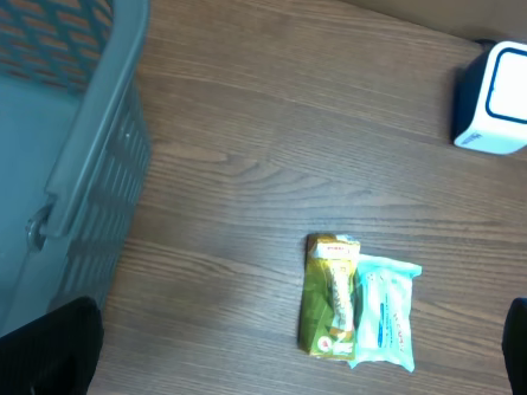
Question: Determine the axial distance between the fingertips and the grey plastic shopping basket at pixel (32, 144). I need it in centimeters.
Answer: 32.6 centimeters

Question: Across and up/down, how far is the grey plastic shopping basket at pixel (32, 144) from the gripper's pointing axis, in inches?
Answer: Left by 11.5 inches, then down by 3.0 inches

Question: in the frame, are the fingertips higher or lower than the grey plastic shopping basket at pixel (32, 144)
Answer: Lower

